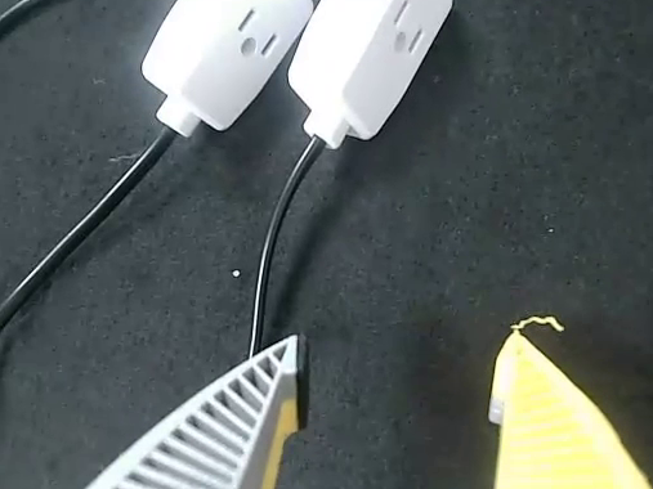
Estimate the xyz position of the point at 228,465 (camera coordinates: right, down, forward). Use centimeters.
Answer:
(-1.5, 3.5, 9.1)

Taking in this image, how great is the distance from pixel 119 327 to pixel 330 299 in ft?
0.225

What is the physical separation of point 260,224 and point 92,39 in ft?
0.335

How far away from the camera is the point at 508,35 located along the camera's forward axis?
0.166 meters

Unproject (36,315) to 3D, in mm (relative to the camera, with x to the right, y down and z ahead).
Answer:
(-94, 23, 191)

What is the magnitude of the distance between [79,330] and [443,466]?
0.387ft

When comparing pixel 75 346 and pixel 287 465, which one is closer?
pixel 287 465

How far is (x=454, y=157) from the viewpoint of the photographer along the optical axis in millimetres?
162

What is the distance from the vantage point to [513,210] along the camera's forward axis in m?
0.153

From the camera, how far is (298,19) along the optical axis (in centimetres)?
18.0

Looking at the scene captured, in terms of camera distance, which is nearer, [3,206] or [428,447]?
[428,447]

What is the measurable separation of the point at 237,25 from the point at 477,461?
132mm

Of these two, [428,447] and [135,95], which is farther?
[135,95]

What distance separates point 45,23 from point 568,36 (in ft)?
0.605

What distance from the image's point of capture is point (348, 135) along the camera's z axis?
0.173m

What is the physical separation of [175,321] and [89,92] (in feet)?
0.302

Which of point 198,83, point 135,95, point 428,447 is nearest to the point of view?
point 428,447

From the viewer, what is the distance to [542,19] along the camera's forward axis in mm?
164

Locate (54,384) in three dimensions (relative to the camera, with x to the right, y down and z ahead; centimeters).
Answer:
(-8.4, 4.3, 18.2)

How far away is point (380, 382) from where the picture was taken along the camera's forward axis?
15.2 centimetres

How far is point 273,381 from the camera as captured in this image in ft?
0.359

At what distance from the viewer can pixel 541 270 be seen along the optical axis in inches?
5.78

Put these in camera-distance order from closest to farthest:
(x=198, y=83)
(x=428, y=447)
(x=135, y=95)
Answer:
(x=428, y=447) < (x=198, y=83) < (x=135, y=95)
